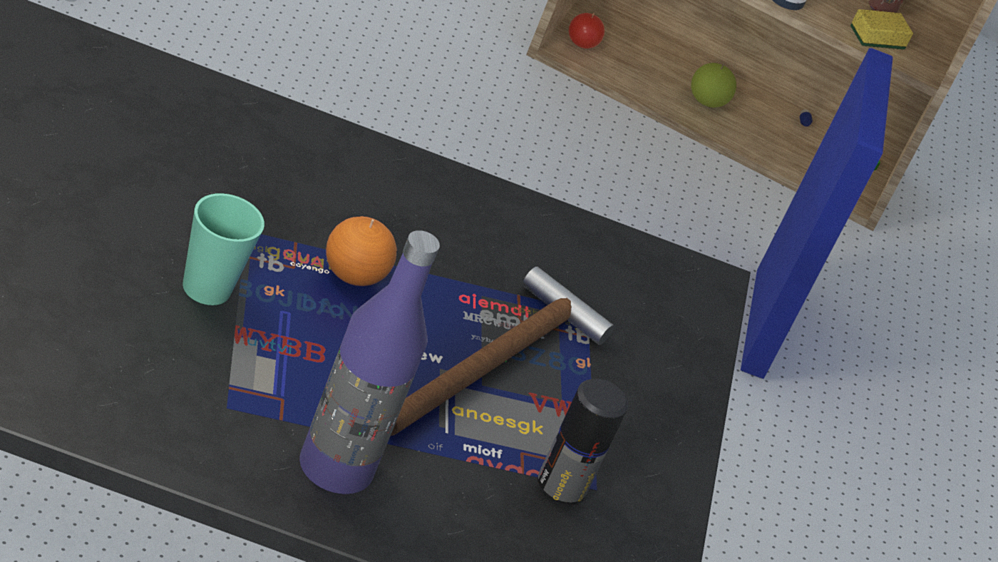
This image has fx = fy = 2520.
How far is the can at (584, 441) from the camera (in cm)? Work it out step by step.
True span ≈ 5.2 cm
Endpoints: (558, 429), (606, 452)
Span in pixels = sqrt((606 - 558)^2 + (452 - 429)^2) = 53 px
Depth = focal length * true span / span in pixels = 2520 * 5.2 / 53 = 247.2 cm
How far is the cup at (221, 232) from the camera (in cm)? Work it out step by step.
True span ≈ 11.3 cm
Endpoints: (190, 296), (239, 197)
Span in pixels = sqrt((239 - 190)^2 + (296 - 197)^2) = 110 px
Depth = focal length * true span / span in pixels = 2520 * 11.3 / 110 = 258.9 cm
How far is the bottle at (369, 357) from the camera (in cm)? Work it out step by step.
True span ≈ 7.5 cm
Endpoints: (340, 346), (413, 375)
Span in pixels = sqrt((413 - 340)^2 + (375 - 346)^2) = 79 px
Depth = focal length * true span / span in pixels = 2520 * 7.5 / 79 = 239.2 cm
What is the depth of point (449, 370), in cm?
261.8
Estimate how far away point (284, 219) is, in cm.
275.2
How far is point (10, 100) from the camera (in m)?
2.757
